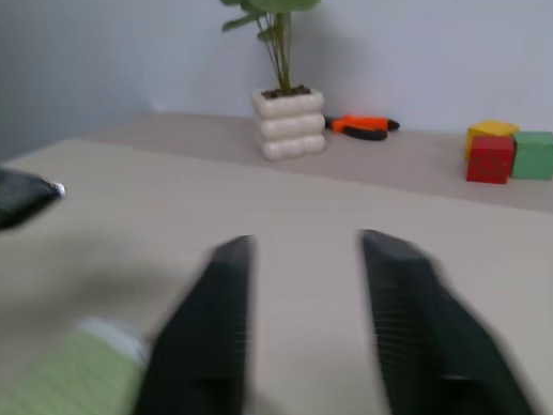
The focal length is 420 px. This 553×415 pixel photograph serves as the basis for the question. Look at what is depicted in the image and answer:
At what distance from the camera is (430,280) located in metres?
0.073

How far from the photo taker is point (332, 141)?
1.981 feet

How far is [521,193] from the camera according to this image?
0.408 m

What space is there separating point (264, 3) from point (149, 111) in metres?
0.472

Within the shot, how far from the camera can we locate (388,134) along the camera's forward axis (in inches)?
23.90

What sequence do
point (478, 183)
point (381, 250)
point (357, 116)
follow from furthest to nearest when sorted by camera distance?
point (357, 116)
point (478, 183)
point (381, 250)

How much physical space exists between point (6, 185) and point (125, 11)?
733 mm

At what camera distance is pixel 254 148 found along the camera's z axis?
2.005 ft

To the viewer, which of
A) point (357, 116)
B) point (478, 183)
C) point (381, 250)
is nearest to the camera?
point (381, 250)

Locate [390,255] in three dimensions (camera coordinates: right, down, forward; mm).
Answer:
(22, 9, 82)

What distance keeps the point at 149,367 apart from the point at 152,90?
0.849 meters

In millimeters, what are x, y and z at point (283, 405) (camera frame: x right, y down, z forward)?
(4, 104, 216)

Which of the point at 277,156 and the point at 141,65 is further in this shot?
the point at 141,65

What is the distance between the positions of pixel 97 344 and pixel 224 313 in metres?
0.169

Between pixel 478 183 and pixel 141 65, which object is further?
pixel 141 65

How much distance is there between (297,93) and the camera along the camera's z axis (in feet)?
1.837

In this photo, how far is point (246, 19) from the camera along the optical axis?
0.508 meters

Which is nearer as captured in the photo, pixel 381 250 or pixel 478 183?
pixel 381 250

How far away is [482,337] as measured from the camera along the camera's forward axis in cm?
6.5

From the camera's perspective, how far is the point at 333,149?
57.8cm

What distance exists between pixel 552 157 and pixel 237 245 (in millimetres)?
432

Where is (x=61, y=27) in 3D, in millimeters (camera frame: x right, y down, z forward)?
(-454, -381, 884)
